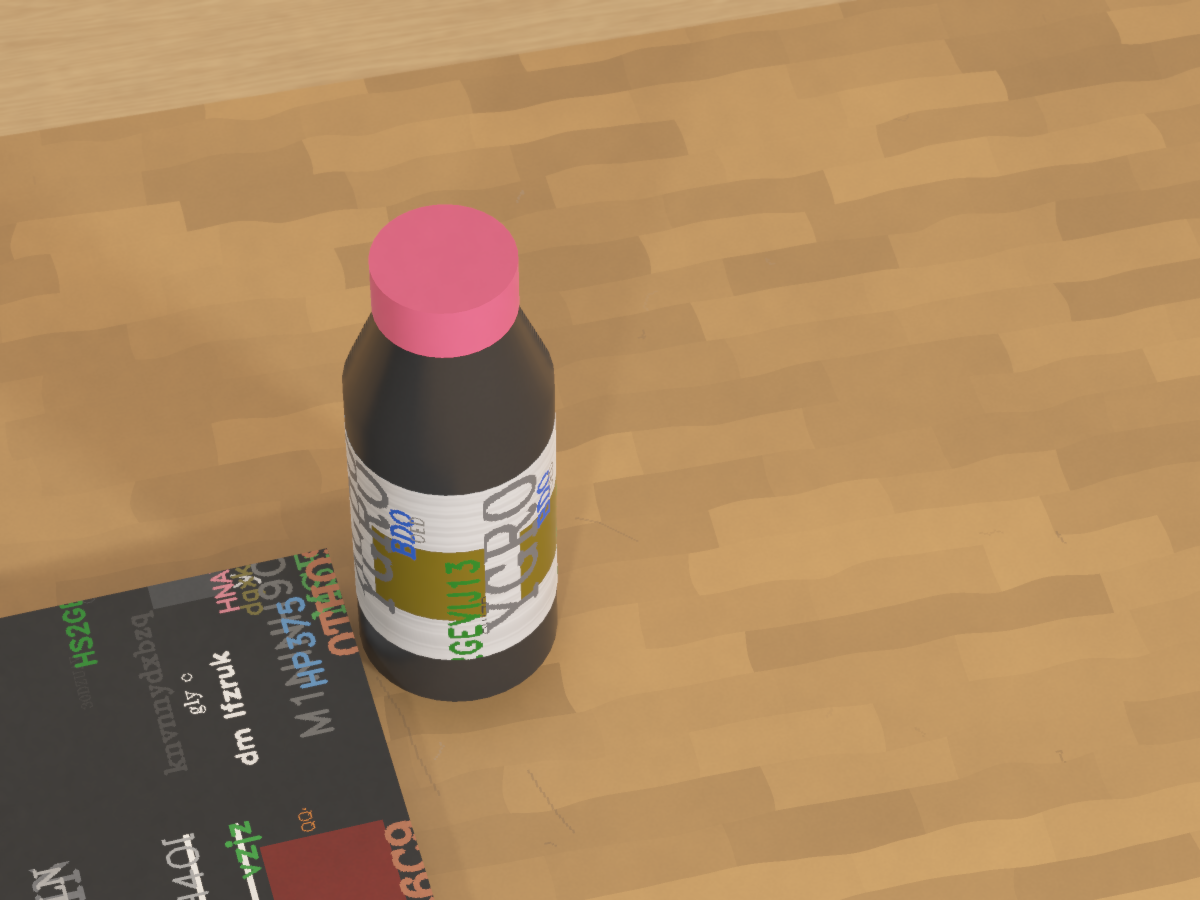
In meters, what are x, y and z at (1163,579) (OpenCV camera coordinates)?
(0.126, 0.029, 0.928)

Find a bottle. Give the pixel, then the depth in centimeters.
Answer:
[451, 461], 84.4 centimeters

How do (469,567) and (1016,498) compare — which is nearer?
(469,567)

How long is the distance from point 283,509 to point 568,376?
76mm

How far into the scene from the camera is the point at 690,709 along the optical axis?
90.4 cm

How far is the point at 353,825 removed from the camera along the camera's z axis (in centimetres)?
87.2

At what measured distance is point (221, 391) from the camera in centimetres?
96.4

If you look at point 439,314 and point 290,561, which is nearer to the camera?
point 439,314

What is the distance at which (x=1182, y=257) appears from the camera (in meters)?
0.992

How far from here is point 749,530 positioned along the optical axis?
937mm

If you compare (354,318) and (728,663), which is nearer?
(728,663)

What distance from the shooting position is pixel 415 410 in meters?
0.839

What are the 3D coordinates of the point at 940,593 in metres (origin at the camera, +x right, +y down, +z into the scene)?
(0.076, 0.032, 0.925)

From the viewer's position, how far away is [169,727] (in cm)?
88.8

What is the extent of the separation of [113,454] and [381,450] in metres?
0.123

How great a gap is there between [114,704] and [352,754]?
0.175 ft

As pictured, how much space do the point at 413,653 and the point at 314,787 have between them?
0.038 meters

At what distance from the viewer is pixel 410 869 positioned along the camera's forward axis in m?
0.864
